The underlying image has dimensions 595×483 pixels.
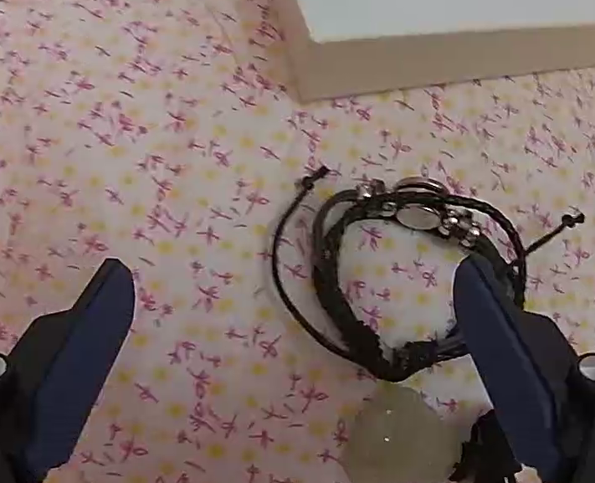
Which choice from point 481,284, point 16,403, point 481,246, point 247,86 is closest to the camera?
point 16,403

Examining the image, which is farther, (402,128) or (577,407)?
(402,128)

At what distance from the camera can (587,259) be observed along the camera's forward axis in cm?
17.3

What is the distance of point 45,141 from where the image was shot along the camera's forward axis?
16.8cm

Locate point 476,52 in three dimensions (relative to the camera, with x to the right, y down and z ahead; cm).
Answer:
(6.8, -6.8, 17.5)

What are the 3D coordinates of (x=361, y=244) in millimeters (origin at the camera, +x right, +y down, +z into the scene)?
(21, 1, 168)

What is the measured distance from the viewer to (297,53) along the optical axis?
0.173 metres

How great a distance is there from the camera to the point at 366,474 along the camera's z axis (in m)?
0.142

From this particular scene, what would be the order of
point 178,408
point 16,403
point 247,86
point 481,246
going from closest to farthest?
1. point 16,403
2. point 178,408
3. point 481,246
4. point 247,86

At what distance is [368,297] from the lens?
162 mm

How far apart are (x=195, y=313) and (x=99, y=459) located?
0.055 meters

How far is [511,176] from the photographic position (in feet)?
0.597

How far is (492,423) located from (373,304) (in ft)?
0.175

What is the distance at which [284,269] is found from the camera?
163mm

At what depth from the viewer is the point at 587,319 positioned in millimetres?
164

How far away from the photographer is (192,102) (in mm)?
179

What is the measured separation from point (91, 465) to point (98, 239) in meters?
0.072

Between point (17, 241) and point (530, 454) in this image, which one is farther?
point (17, 241)

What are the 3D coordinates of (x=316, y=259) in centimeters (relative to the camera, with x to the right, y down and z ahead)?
(0.6, 0.6, 16.1)

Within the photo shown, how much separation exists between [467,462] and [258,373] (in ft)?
0.222

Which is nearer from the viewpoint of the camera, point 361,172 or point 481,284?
point 481,284

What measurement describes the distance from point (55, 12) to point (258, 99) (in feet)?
0.332

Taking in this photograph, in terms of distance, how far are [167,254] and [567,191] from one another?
14.9 cm
